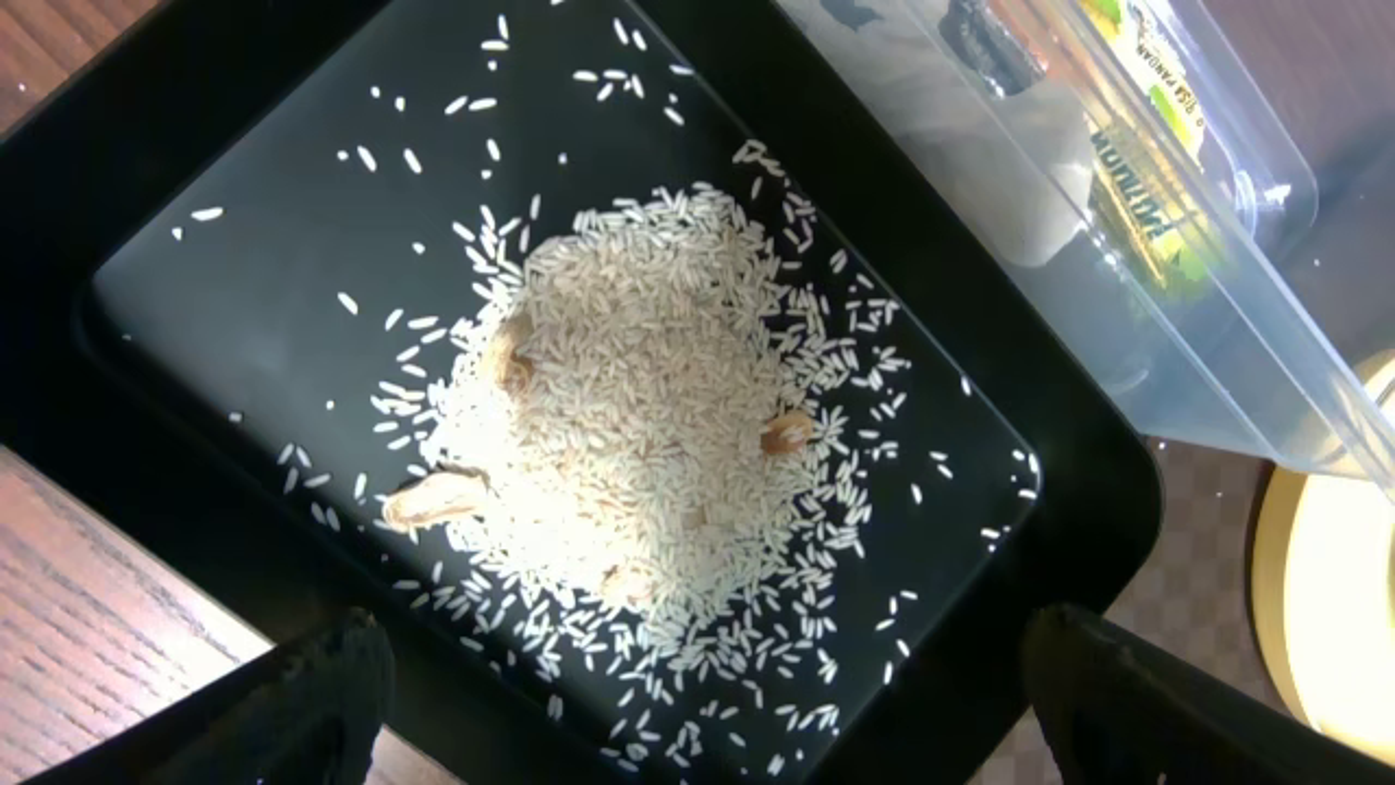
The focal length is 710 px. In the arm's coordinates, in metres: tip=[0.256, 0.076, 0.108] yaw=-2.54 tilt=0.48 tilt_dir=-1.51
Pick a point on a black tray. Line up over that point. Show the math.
Black tray: pixel (110, 445)
Where the gripper would land: (597, 491)
Offset right in the image: about -0.114 m
Offset up in the image: about 0.018 m
Image right, in the arm's axes = (cos(yaw), sin(yaw)) = (cos(-2.54), sin(-2.54)) = (-0.824, -0.566)
Image up, in the arm's axes = (-sin(yaw), cos(yaw)) = (0.566, -0.824)
Move = offset right * image right + offset up * image up = -0.114 * (-0.824, -0.566) + 0.018 * (0.566, -0.824) = (0.104, 0.050) m
Target = tip + move = (0.256, 0.076) + (0.104, 0.050) = (0.360, 0.126) m
Length of the move = sqrt(0.104^2 + 0.050^2) = 0.115 m
Lined up already (within 0.02 m)? 0.115 >= 0.02, so no
